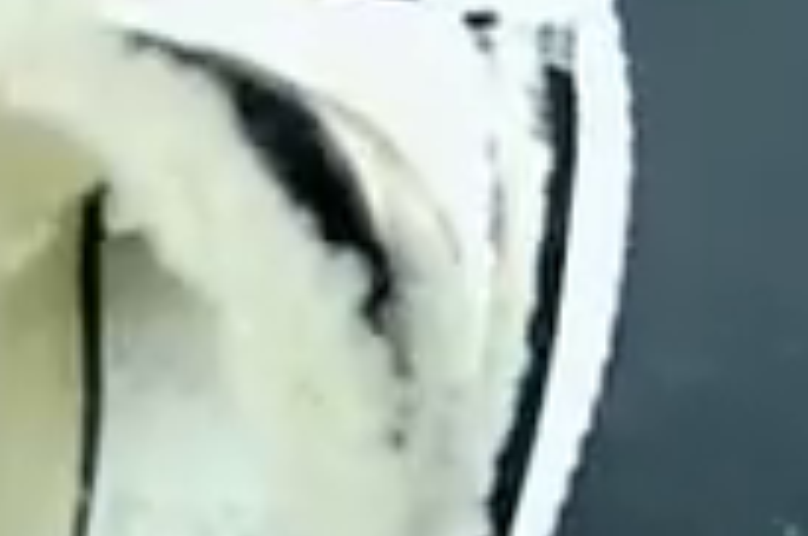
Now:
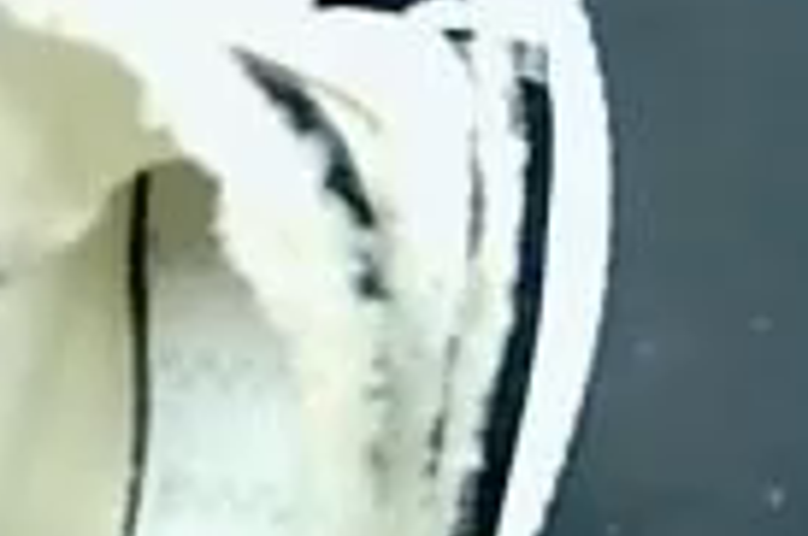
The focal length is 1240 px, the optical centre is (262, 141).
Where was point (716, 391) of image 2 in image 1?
[730, 413]
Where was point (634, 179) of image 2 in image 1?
[653, 165]
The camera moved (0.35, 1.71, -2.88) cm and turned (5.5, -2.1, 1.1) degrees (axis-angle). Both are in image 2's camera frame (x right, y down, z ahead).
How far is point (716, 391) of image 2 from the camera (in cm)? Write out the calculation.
In image 1: (730, 413)
Lens distortion: too large to triangulate
Depth by eye ≈ 22.1 cm
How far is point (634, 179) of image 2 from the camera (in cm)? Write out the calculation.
In image 1: (653, 165)
Lens distortion: too large to triangulate
Depth by eye ≈ 24.1 cm
